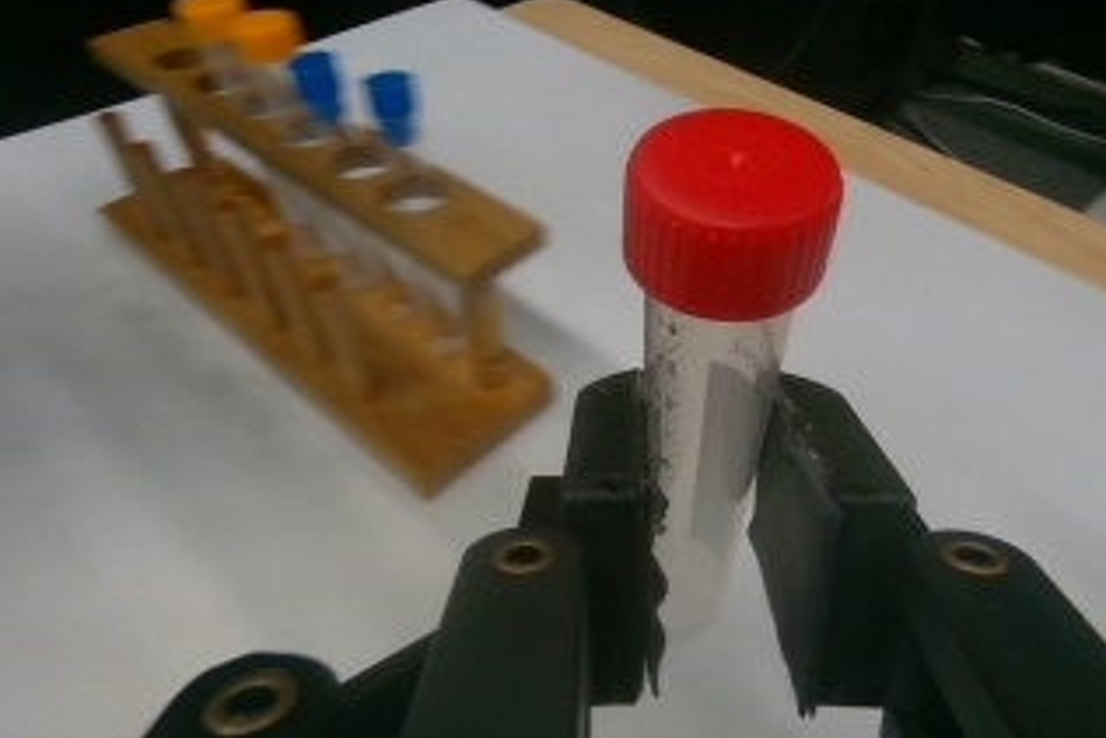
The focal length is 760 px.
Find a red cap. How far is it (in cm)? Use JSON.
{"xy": [729, 173], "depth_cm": 5.9}
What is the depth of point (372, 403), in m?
0.285
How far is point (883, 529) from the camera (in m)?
0.071
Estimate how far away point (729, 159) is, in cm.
6.0
